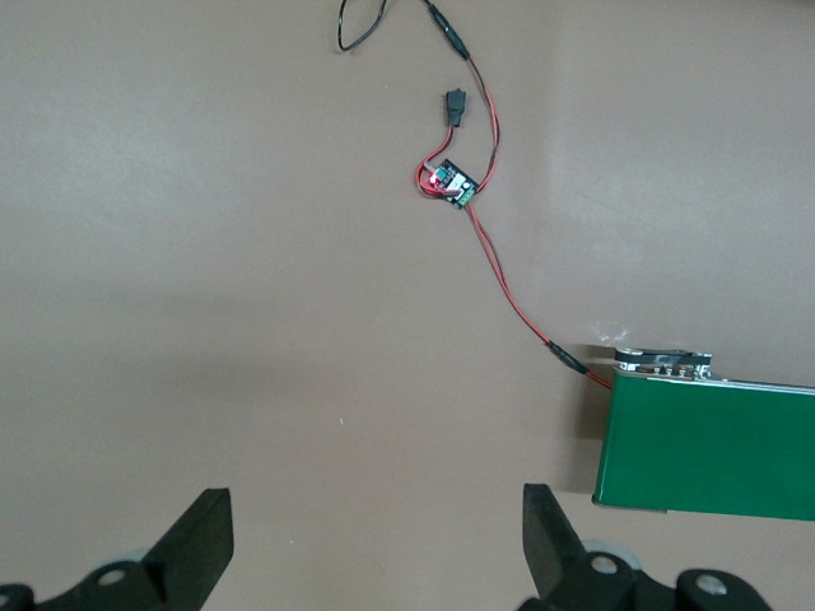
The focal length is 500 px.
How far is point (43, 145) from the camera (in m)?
0.54
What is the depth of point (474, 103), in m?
0.55
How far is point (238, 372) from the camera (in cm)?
58.5
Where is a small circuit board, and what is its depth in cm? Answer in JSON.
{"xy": [448, 178], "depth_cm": 55.0}
